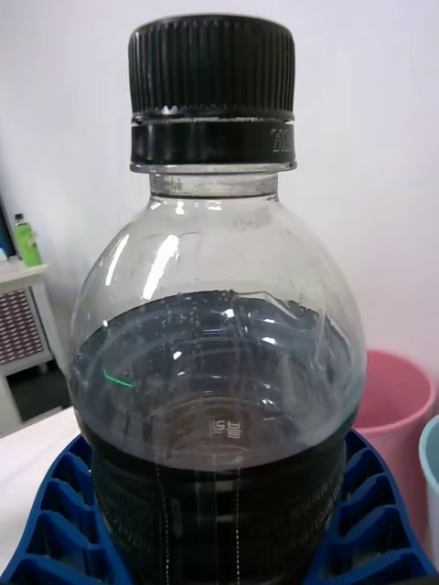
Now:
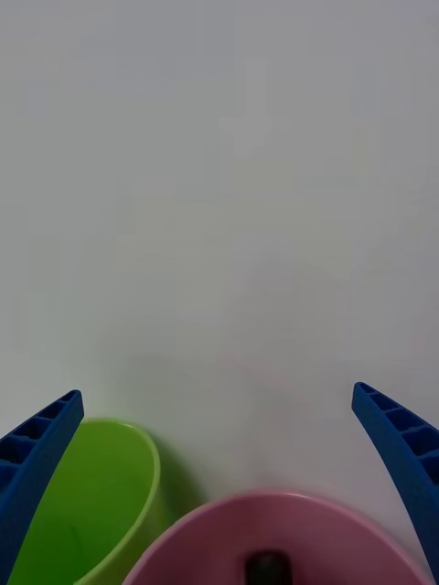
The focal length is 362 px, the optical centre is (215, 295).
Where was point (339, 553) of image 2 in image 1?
[392, 379]
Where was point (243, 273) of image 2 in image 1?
[348, 229]
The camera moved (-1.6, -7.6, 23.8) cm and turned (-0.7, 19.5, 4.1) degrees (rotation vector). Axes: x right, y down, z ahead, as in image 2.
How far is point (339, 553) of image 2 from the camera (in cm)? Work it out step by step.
Match in image 1: (392, 379)
Lens distortion: too large to triangulate
Estimated depth ≈ 21.7 cm
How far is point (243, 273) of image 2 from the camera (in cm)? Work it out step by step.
Match in image 1: (348, 229)
Lens distortion: small
With the camera's turn undone = (348, 229) rotated by (0.7, -19.5, -4.1) degrees = (215, 224)
Disparity in y = 224 - 273 = -49 px
Pixels from centre = 224 - 295 = -71 px
Depth = (focal length × move down - pixels from centre × move ahead) / disparity = (362 × (-7.6) - (-71) × 23.8) / (-49) = (-2751.2 - (-1689.8)) / (-49) = -1061.4 / (-49) = 21.7 cm
